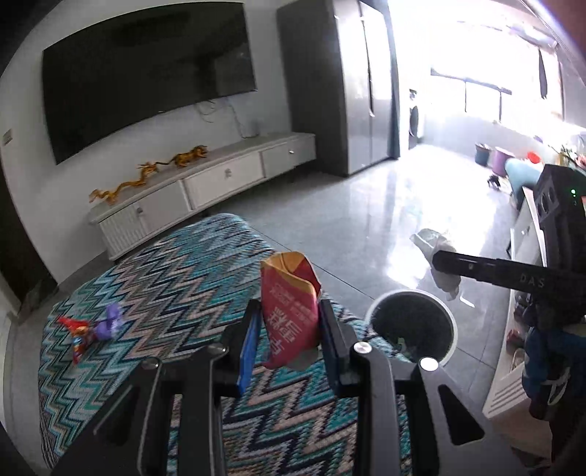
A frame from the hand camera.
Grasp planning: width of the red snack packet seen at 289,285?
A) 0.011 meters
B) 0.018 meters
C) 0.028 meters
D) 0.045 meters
C
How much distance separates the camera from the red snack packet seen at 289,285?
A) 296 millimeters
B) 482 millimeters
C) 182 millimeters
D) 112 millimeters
D
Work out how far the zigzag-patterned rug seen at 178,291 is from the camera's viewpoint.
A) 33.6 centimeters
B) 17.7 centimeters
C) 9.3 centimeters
A
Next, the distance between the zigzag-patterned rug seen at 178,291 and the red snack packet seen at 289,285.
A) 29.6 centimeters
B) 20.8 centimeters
A
